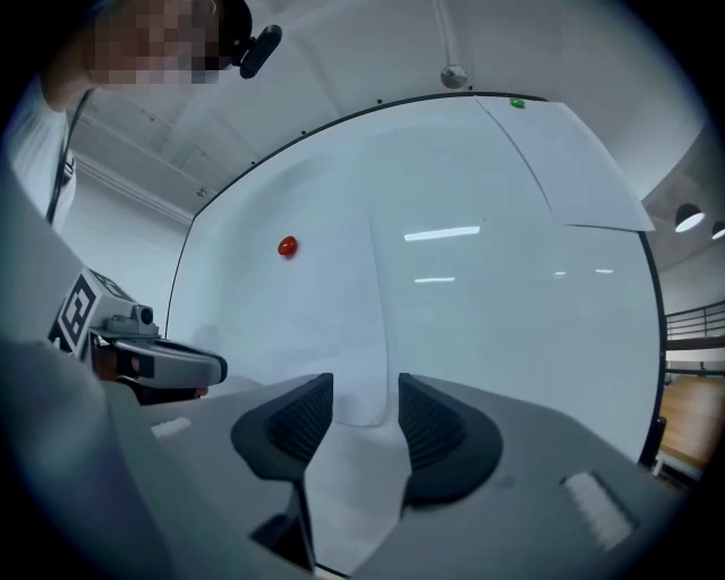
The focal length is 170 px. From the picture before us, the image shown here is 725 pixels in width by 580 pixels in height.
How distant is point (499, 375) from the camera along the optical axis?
0.110 metres

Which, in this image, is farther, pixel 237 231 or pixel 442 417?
pixel 237 231

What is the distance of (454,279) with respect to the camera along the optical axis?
141 millimetres

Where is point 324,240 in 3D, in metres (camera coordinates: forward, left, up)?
(0.203, 0.047, 0.059)

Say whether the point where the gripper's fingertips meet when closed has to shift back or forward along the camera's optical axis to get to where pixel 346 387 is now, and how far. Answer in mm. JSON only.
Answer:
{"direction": "forward", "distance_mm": 47}

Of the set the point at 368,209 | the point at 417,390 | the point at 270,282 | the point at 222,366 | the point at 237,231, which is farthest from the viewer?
the point at 237,231

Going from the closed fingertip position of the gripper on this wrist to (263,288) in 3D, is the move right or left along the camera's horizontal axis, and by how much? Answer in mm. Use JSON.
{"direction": "left", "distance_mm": 136}

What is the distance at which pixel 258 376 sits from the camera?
7.71 inches

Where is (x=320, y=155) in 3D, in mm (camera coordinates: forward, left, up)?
(259, 78, 240)

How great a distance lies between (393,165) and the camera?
19.5cm

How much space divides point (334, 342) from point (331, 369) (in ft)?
0.093

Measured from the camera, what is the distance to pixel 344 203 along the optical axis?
20.6 cm

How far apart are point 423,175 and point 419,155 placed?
4.0 cm

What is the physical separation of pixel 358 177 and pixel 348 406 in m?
0.274

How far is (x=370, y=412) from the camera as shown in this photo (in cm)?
13.9

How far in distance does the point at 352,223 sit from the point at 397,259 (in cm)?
7.2

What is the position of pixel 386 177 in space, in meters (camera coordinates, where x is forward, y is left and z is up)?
(0.194, -0.030, 0.141)

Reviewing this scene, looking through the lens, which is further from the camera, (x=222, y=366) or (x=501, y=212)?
(x=501, y=212)

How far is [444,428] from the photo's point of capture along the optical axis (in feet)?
0.193

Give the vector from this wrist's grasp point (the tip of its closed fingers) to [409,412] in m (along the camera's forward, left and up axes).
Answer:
(-0.015, -0.036, -0.025)

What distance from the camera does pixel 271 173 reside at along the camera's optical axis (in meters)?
0.310

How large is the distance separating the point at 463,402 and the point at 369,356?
99 millimetres

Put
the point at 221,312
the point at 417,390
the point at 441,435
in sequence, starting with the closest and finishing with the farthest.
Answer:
the point at 441,435, the point at 417,390, the point at 221,312

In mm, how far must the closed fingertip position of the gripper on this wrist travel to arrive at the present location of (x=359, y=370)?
52

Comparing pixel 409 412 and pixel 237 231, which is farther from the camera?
pixel 237 231

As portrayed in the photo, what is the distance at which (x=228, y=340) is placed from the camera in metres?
0.236

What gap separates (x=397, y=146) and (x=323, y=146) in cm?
15.3
